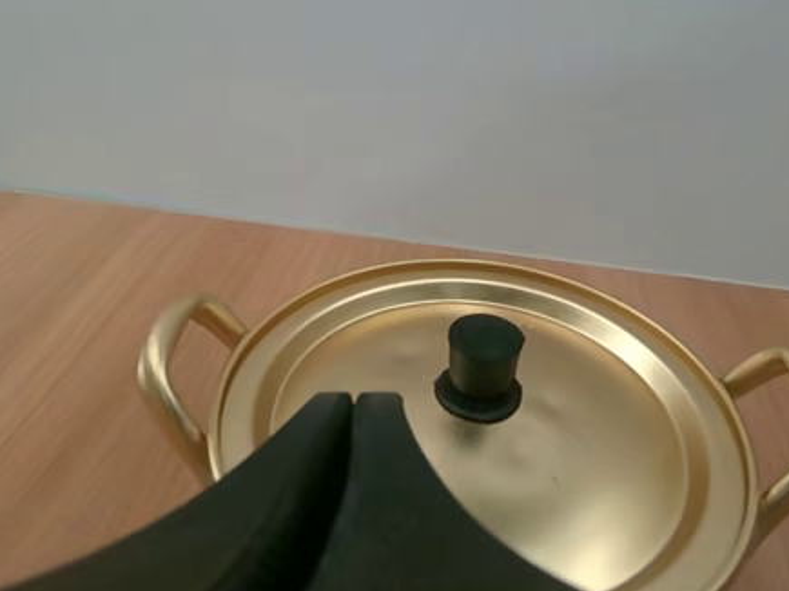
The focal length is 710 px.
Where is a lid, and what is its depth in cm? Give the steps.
Pixel: (615, 479)
Edge pixels: (264, 323), (750, 528)
Apparent size = sqrt((750 - 264)**2 + (528 - 323)**2) = 527 px
Actual size ~ 16.6 cm
Depth = focal length * actual size / apparent size = 710 * 16.6 / 527 = 22.4 cm
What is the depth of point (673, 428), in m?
0.23
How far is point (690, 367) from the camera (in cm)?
25.3
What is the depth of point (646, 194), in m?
0.41
